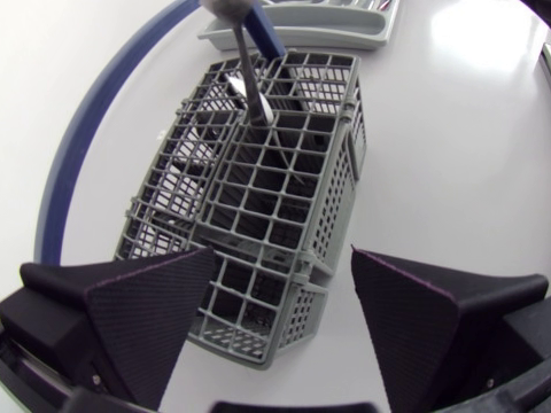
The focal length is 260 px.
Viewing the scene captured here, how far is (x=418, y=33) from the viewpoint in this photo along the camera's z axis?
30.5 centimetres

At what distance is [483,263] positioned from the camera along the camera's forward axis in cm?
18.2

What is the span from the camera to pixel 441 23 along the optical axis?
29.8 centimetres

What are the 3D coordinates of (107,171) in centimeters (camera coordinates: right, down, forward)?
(-34.4, -6.4, 44.7)

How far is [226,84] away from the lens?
0.20 metres

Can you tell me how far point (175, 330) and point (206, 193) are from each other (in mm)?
111

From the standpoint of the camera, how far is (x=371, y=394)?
0.18m

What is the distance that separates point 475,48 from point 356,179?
1.028 ft

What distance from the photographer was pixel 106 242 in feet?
1.22

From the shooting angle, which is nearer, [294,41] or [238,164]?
[238,164]

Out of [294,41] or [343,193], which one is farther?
[294,41]

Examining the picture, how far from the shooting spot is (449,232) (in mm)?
206

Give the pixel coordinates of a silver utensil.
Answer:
(249, 71)

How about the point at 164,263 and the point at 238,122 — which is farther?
the point at 238,122

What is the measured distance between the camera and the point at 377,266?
7.9 cm

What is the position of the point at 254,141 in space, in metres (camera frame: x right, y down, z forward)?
(-0.016, -0.047, 0.185)

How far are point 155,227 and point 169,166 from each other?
49mm

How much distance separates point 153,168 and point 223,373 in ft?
0.71
